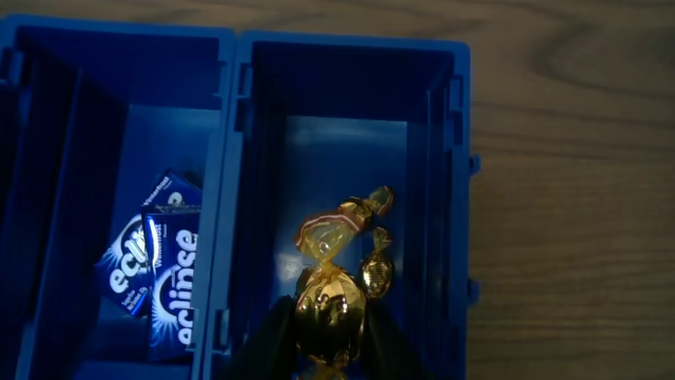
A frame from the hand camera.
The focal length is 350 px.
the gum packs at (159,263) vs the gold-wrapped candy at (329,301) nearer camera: The gold-wrapped candy
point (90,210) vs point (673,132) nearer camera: Point (90,210)
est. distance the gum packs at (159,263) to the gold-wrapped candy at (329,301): 0.117 meters
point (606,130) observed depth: 0.231 meters
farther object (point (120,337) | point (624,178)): Point (624,178)
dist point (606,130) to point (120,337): 0.332 meters
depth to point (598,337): 0.211 meters
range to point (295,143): 0.220 meters
